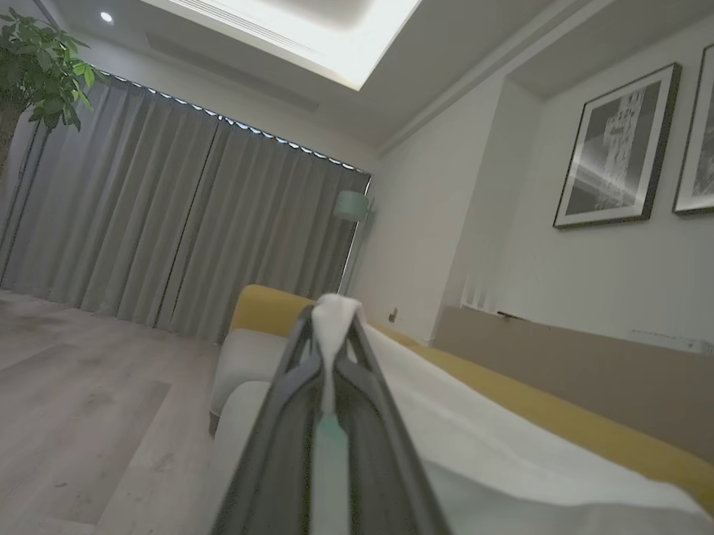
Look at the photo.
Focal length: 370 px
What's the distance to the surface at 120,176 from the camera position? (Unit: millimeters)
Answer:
About 3134 mm from the camera.
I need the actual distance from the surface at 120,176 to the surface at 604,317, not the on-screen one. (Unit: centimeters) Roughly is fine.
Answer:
~358 cm
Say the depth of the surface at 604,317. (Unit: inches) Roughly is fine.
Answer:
Close to 56 in.
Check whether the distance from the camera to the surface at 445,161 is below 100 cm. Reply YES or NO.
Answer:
NO
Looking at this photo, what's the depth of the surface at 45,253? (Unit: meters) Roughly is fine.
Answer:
Roughly 2.92 m from the viewpoint.
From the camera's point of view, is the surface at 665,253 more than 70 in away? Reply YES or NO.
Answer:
NO
